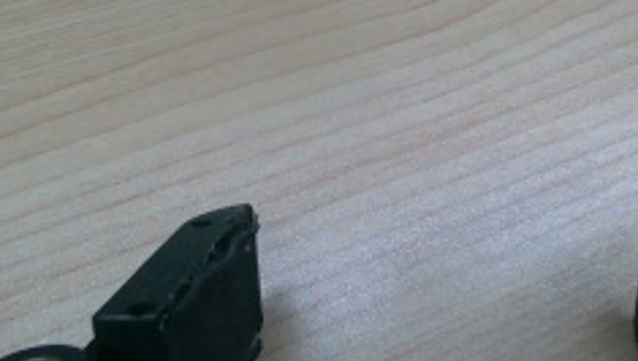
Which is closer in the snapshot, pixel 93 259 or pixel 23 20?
pixel 93 259

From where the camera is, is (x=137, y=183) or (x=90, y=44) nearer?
(x=137, y=183)

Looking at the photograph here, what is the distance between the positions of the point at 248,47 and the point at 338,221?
52 mm

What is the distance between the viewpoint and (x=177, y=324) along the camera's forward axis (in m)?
0.07

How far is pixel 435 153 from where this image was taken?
0.12 m

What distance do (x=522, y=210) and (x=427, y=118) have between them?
3.0 centimetres

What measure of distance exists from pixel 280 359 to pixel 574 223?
0.203 feet

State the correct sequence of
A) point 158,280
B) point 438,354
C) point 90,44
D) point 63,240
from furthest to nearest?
point 90,44 > point 63,240 > point 438,354 > point 158,280

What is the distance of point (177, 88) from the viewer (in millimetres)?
141

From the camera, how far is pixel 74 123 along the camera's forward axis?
0.453ft

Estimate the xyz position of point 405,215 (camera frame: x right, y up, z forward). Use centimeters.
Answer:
(1.8, -0.7, 11.7)

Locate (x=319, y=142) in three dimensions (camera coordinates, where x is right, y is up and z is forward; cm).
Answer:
(0.0, 0.8, 12.8)

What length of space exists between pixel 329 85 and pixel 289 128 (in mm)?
15

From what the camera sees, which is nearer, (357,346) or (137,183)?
(357,346)

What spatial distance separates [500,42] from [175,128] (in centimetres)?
7.8

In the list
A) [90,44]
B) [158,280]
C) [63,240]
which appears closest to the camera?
[158,280]

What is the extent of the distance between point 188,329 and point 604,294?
2.97 inches

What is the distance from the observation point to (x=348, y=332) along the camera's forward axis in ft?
0.34

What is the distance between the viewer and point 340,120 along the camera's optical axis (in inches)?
5.16

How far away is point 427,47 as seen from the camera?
14.0cm

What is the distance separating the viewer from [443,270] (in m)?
0.11

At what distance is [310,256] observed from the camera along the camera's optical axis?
0.11m

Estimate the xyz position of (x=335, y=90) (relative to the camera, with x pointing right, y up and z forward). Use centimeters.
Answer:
(0.4, 2.0, 13.6)
